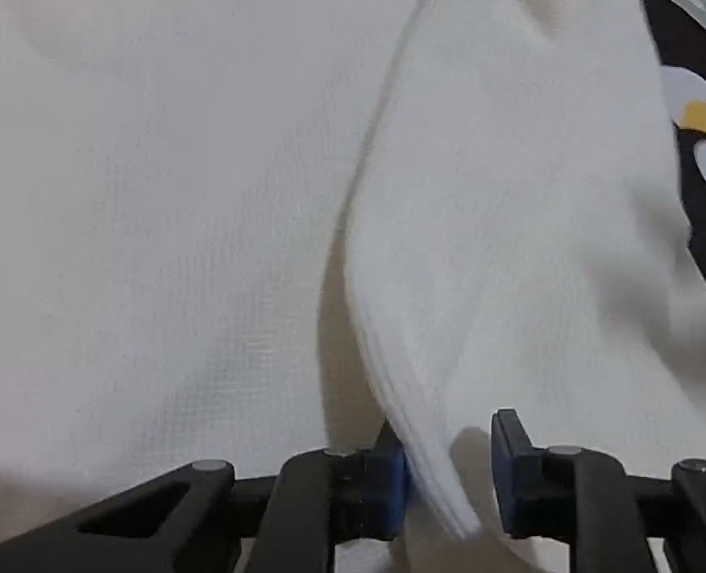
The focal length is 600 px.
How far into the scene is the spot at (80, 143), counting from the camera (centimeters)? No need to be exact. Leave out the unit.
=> 16
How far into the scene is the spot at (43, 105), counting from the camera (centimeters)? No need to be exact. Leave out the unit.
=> 16
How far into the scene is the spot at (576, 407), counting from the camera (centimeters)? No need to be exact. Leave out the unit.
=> 18
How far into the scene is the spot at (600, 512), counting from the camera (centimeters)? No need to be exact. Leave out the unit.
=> 8
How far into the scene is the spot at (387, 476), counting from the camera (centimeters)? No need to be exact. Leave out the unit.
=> 11
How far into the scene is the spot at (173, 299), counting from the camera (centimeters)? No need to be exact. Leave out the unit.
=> 16
